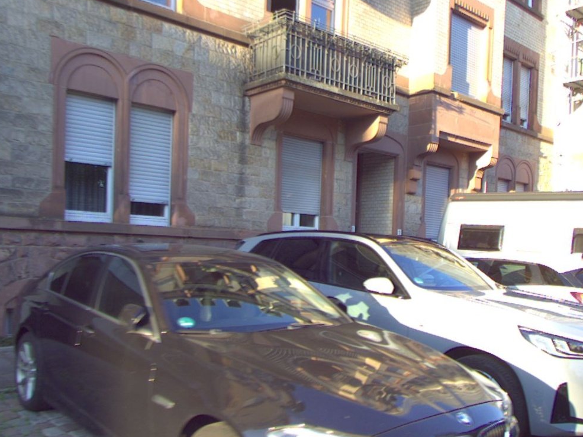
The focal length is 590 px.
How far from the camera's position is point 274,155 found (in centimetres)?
1091

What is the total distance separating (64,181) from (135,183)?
107 centimetres

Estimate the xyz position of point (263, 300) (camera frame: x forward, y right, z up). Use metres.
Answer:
(5.05, -0.24, -0.69)

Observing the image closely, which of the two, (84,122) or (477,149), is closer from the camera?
(84,122)

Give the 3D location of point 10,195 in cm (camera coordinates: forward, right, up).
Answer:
(784, -377, 29)

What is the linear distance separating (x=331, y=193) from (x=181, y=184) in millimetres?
3481

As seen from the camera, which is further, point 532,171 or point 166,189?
point 532,171

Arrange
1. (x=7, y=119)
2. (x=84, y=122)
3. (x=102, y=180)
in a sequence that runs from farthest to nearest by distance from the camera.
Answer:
(x=102, y=180) → (x=84, y=122) → (x=7, y=119)

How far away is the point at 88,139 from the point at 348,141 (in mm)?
5382

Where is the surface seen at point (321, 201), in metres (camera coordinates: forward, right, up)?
(11.95, 0.60, 0.31)

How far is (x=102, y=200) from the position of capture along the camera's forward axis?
9535mm

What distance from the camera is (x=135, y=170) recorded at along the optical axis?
9.27 m

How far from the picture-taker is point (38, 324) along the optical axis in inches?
185

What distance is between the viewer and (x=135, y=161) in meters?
9.29

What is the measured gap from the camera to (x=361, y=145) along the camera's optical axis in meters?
12.6

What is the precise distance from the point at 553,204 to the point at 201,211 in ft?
18.9

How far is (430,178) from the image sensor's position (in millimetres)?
14494

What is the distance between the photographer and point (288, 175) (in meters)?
11.4

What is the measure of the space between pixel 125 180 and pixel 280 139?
3.25m

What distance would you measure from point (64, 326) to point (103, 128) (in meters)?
5.21

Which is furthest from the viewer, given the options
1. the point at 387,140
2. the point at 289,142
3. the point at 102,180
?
the point at 387,140

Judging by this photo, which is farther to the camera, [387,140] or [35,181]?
[387,140]

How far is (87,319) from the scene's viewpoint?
4073 millimetres
